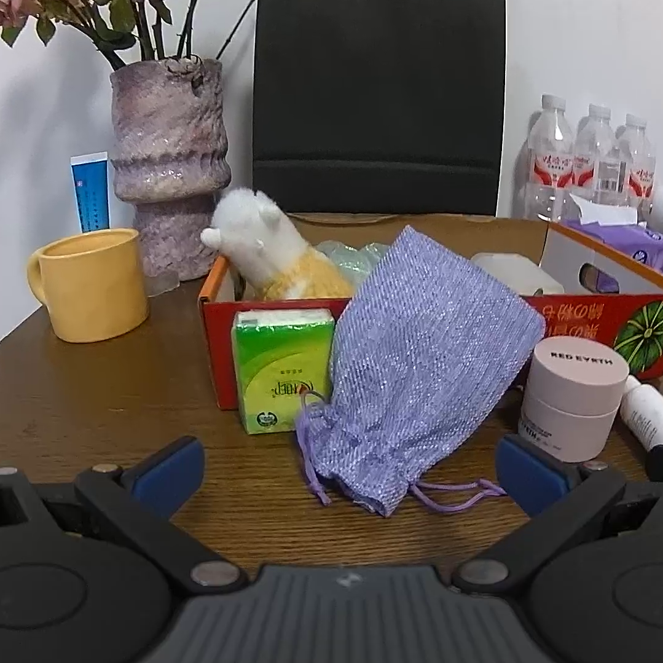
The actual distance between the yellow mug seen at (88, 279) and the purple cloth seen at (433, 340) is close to 274 mm.
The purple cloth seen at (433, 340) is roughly 83 mm across.
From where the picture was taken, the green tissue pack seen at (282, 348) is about 224 mm away.
